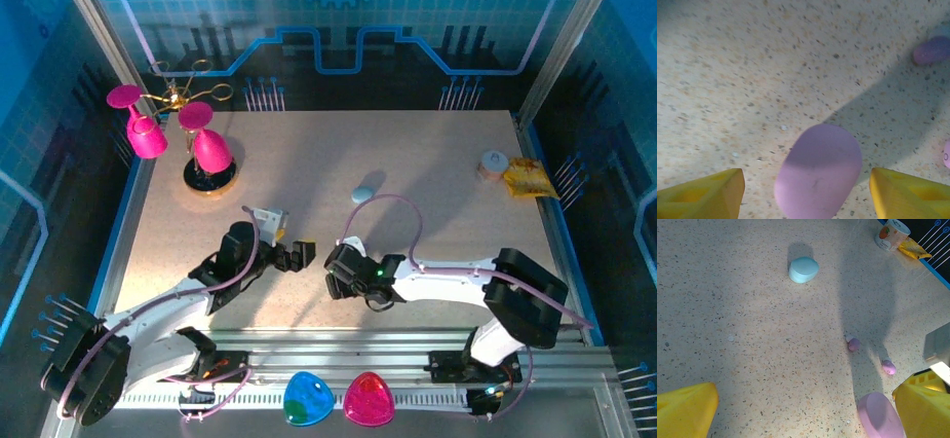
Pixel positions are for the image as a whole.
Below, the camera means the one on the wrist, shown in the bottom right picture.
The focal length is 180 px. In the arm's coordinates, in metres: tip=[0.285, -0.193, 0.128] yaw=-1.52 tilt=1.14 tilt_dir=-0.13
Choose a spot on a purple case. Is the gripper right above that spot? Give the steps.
Purple case: pixel (880, 415)
Where the gripper would land: (764, 423)
Offset right in the picture ≈ 0.131 m
Offset up in the picture ≈ 0.013 m
Picture right, in the arm's axes = (cos(yaw), sin(yaw)) = (cos(-1.52), sin(-1.52)) = (0.051, -0.999)
Picture up, in the arm's axes = (-sin(yaw), cos(yaw)) = (0.999, 0.051)
Move = offset right × picture right + offset up × picture up = 0.131 × (0.051, -0.999) + 0.013 × (0.999, 0.051) = (0.020, -0.130) m
Goal = tip + move = (0.285, -0.193) + (0.020, -0.130) = (0.305, -0.323) m
Distance to move = √(0.020² + (-0.130)²) = 0.132 m
Lined up (within 0.02 m)? 0.132 ≥ 0.02, so no
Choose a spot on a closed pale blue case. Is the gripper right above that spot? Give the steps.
Closed pale blue case: pixel (803, 269)
Where the gripper would land: (764, 423)
Offset right in the picture ≈ 0.027 m
Offset up in the picture ≈ 0.229 m
Picture right, in the arm's axes = (cos(yaw), sin(yaw)) = (cos(-1.52), sin(-1.52)) = (0.051, -0.999)
Picture up, in the arm's axes = (-sin(yaw), cos(yaw)) = (0.999, 0.051)
Move = offset right × picture right + offset up × picture up = 0.027 × (0.051, -0.999) + 0.229 × (0.999, 0.051) = (0.230, -0.015) m
Goal = tip + move = (0.285, -0.193) + (0.230, -0.015) = (0.515, -0.208) m
Distance to move = √(0.230² + (-0.015)²) = 0.230 m
Lined up (within 0.02 m)? 0.230 ≥ 0.02, so no
